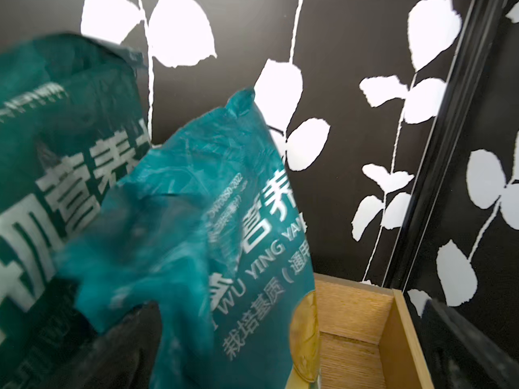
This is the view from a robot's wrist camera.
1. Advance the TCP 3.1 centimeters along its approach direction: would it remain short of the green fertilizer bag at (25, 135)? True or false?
true
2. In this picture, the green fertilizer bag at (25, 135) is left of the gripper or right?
left
